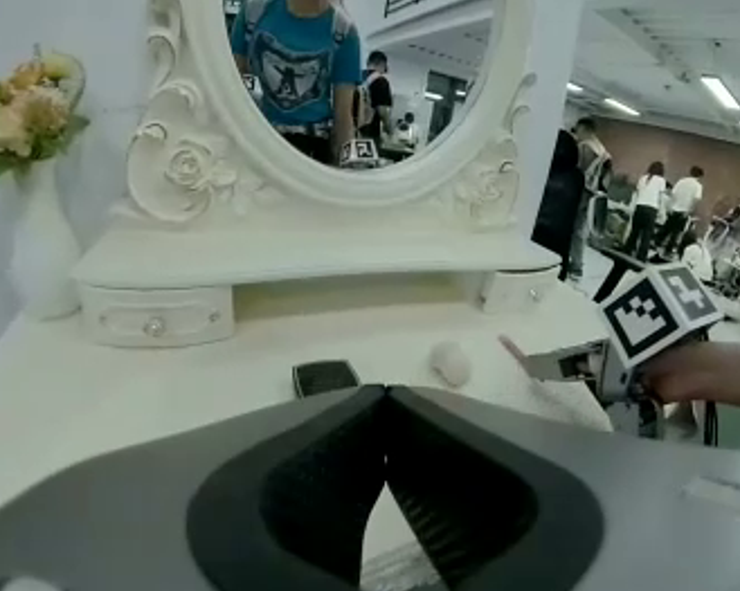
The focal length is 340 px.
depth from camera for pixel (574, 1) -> 18.8 inches from the camera.
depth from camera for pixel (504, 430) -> 3.3 inches from the camera.
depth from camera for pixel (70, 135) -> 13.3 inches from the camera.
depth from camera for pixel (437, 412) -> 3.8 inches from the camera.
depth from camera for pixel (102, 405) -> 11.3 inches from the camera.
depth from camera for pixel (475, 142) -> 20.8 inches from the camera.
